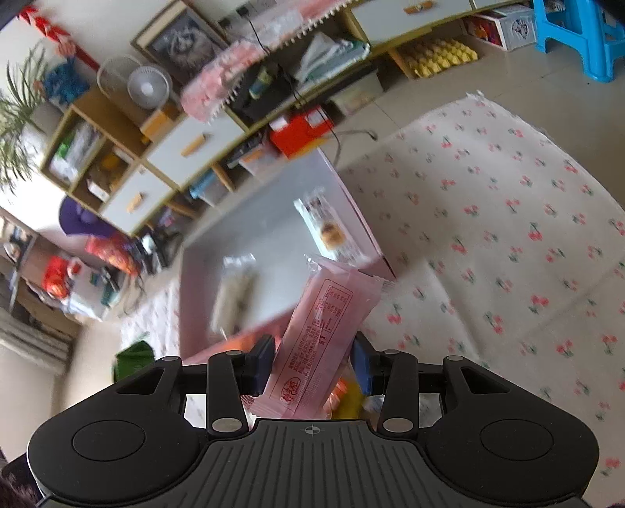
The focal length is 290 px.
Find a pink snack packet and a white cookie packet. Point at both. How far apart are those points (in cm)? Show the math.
Pink snack packet: at (324, 336), depth: about 12.0 cm
White cookie packet: at (330, 231), depth: about 29.6 cm
Gap in the image plane: about 6.9 cm
Depth gap = 29.6 - 12.0 = 17.6 cm
Distance = sqrt(gap in the image plane^2 + depth gap^2) = sqrt(6.9^2 + 17.6^2) = 18.9 cm
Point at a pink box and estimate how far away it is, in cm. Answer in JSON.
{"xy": [275, 234], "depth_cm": 38.3}
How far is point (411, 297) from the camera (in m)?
0.249
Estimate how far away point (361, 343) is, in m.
0.112
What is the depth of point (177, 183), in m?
1.069
